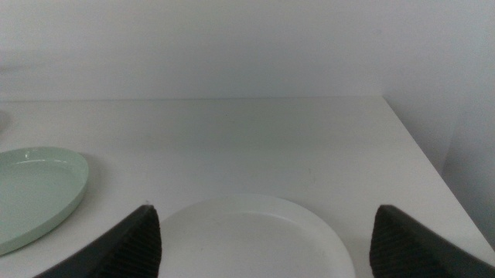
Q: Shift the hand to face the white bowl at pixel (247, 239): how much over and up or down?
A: Left by 0.5 cm, down by 12.8 cm
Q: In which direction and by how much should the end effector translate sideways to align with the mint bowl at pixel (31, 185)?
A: Left by 26.3 cm
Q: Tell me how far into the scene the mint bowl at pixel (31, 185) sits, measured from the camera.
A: 41.7 cm
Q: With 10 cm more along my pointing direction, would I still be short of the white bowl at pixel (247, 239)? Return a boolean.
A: True
